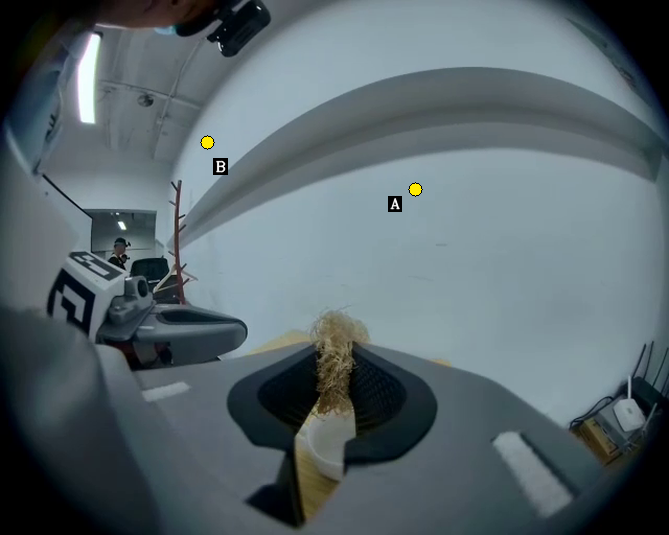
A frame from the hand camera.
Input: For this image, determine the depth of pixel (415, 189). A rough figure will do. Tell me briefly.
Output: It's roughly 37cm from the lens.
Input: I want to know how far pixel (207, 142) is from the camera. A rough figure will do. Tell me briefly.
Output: Roughly 74cm.
